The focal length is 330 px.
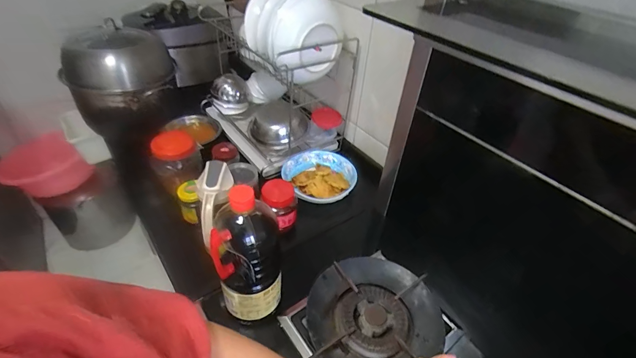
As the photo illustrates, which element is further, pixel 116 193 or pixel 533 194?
pixel 116 193

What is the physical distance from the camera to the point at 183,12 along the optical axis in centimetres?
105.5

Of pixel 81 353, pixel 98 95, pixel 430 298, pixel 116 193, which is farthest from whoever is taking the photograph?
pixel 116 193

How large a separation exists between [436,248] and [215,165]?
0.527m

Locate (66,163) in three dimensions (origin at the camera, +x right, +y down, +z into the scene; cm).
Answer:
(-97.6, -6.2, 130.3)

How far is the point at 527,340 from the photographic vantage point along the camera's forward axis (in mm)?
672

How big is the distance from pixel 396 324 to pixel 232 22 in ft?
3.322

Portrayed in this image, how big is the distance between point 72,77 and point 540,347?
4.492 feet

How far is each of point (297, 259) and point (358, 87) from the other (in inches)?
18.97

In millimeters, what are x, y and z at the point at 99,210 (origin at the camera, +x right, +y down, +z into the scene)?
(-985, 141, 1509)

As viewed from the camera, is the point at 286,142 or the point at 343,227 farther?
the point at 286,142

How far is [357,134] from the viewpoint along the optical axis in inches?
38.69

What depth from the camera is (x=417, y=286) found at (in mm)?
650

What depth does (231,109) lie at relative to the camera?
104.6 cm

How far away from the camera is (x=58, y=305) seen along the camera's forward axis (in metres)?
0.217

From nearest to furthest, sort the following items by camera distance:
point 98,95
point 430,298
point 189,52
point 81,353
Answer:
point 81,353, point 430,298, point 98,95, point 189,52

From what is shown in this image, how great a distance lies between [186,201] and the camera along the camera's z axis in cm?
72.6

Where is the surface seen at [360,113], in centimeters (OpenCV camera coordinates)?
(12.3, -18.7, 95.1)

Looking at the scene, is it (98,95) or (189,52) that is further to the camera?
(189,52)

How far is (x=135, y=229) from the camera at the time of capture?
60.31 inches

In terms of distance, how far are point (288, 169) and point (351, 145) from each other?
219mm

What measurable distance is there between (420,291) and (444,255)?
6.36 inches

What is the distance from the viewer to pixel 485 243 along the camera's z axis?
0.736 m
